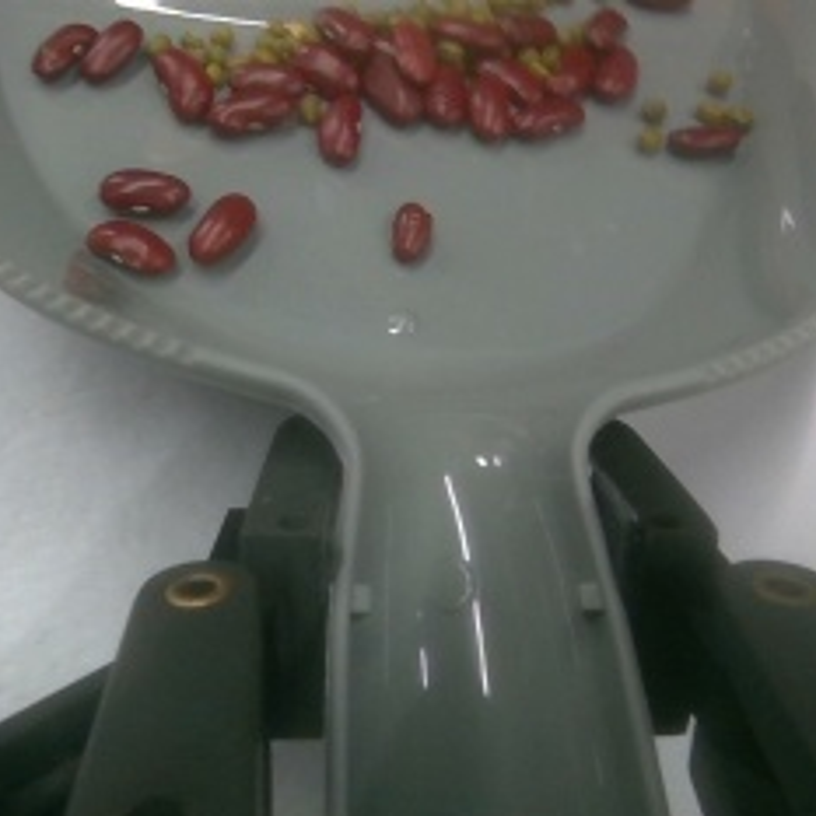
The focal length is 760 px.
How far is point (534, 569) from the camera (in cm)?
7.8
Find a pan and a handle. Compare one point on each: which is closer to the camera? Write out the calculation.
Pan: at (628, 271), depth ~ 14.6 cm
Handle: at (492, 737), depth ~ 6.9 cm
Compare the depths: 6.9 < 14.6
Closer: handle
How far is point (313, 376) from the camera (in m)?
0.113
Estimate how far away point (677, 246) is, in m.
0.154
